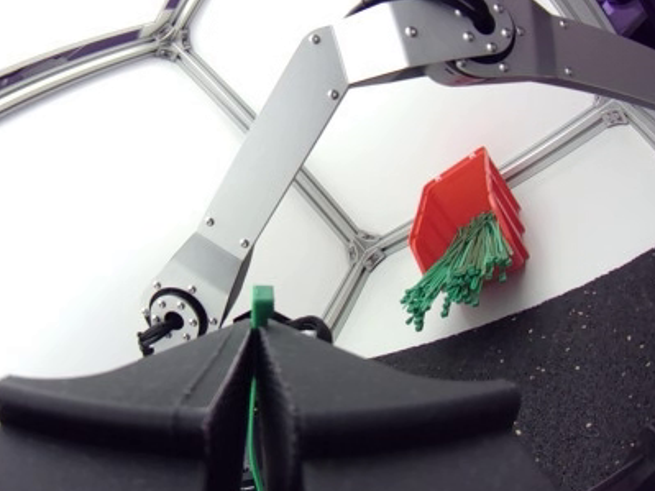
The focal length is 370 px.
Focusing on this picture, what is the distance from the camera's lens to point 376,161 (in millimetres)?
814

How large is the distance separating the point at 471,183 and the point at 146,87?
2.323 ft

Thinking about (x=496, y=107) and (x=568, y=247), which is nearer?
(x=568, y=247)

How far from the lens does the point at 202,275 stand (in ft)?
0.865

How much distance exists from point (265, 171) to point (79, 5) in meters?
0.569

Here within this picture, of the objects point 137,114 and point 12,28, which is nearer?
point 12,28

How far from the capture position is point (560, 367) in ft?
0.992

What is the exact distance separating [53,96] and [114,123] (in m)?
0.147

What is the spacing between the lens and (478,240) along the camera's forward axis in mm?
522

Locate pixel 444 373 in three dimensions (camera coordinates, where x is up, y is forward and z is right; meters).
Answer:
(-0.156, 0.426, 0.148)

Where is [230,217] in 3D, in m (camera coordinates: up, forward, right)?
(0.021, 0.268, -0.071)

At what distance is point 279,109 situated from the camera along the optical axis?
10.00 inches

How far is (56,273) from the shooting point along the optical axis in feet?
1.505

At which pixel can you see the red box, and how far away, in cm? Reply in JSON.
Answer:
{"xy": [467, 207], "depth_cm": 65.7}

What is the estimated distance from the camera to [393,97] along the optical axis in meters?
0.712

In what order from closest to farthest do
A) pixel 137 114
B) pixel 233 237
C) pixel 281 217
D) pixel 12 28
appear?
1. pixel 233 237
2. pixel 12 28
3. pixel 137 114
4. pixel 281 217

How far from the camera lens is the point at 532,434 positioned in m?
0.267

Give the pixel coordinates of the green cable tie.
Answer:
(261,304)

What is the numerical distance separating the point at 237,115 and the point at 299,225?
0.996 ft
